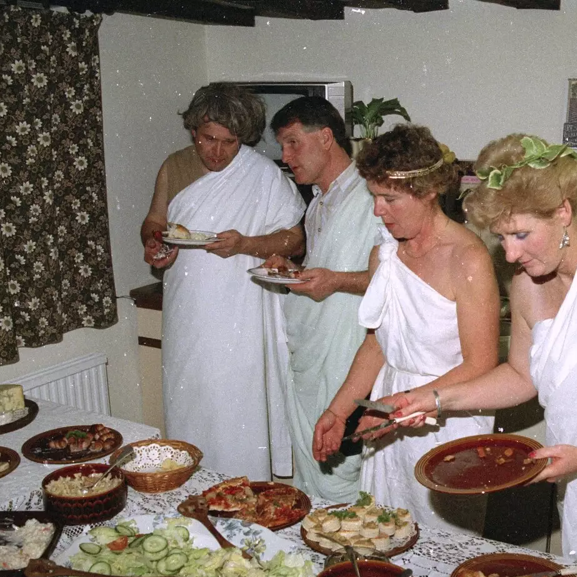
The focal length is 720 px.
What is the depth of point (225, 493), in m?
1.636
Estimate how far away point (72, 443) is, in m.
1.963
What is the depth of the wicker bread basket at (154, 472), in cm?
172.0
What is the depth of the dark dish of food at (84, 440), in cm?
201.0
